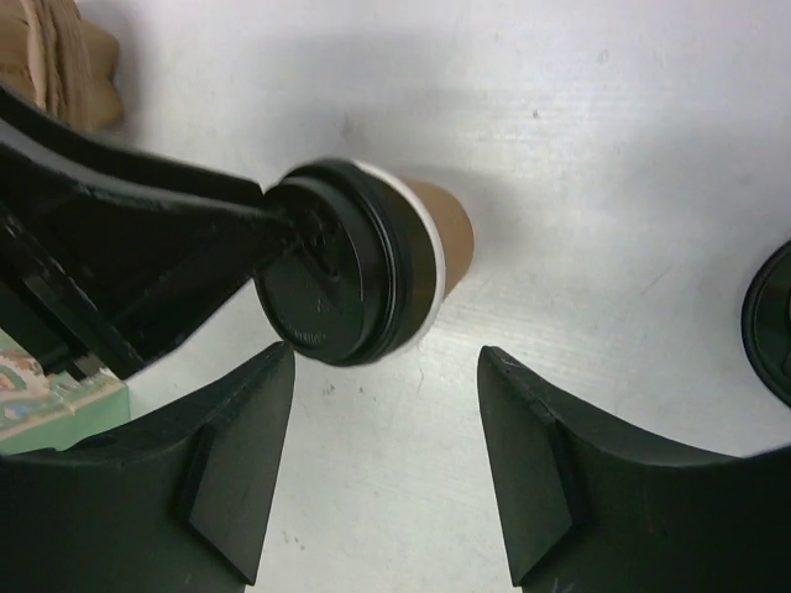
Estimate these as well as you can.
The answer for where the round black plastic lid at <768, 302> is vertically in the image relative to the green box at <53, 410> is up.
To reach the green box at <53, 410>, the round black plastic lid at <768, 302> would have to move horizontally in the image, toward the left.
